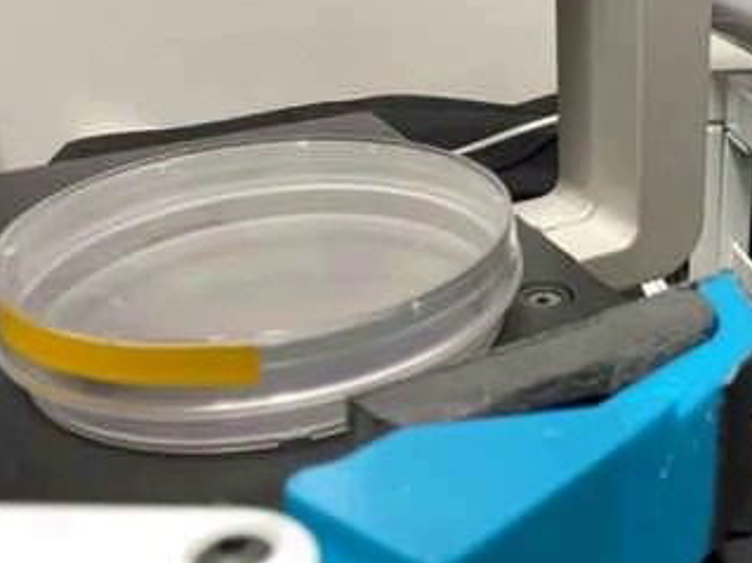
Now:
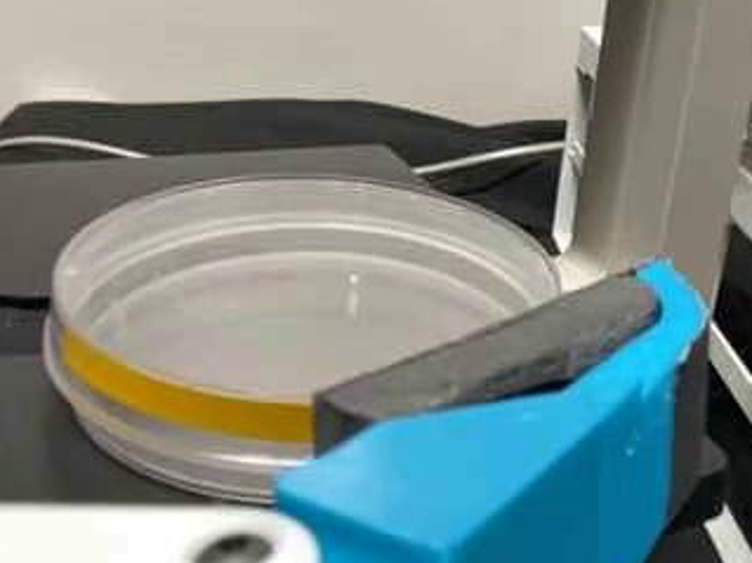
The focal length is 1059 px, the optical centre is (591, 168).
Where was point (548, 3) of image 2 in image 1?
out of view
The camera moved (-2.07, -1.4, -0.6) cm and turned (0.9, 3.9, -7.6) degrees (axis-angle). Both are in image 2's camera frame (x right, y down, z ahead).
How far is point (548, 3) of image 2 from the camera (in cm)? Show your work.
In image 1: out of view, so can't triangulate
Depth ≈ 73.1 cm
